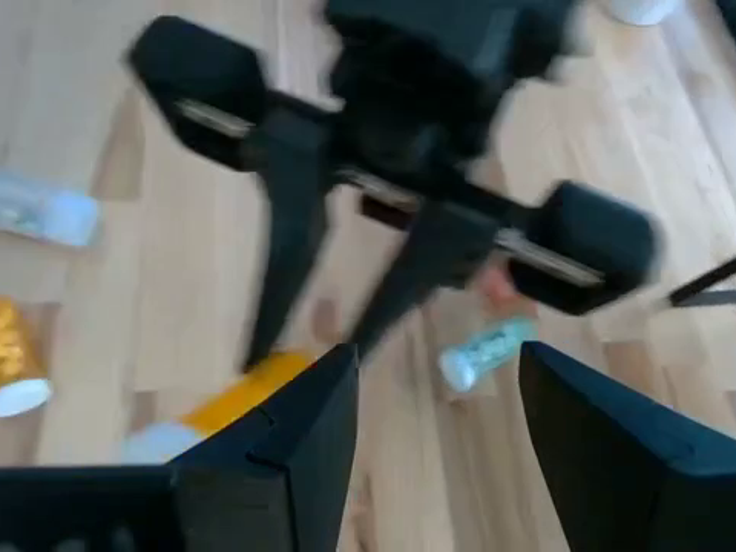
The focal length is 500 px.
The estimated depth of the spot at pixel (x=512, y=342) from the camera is 32.9 cm.
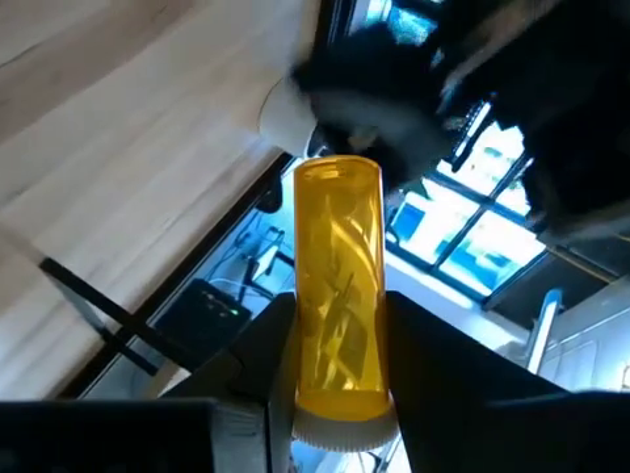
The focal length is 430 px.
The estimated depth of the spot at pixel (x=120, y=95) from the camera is 31.8 cm.
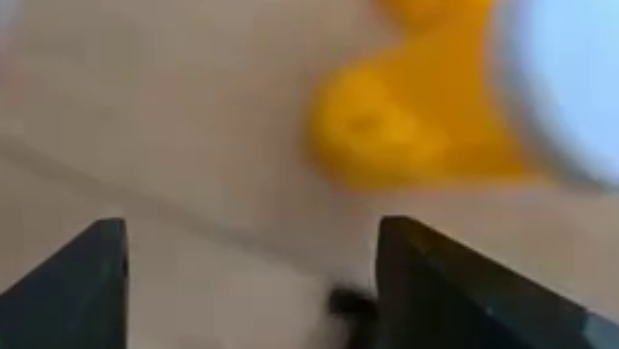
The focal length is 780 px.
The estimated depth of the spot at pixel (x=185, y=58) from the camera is 12.7 cm.
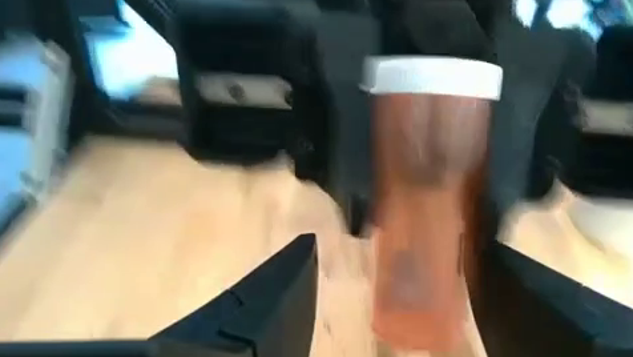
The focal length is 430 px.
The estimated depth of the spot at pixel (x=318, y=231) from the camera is 43.0 cm.
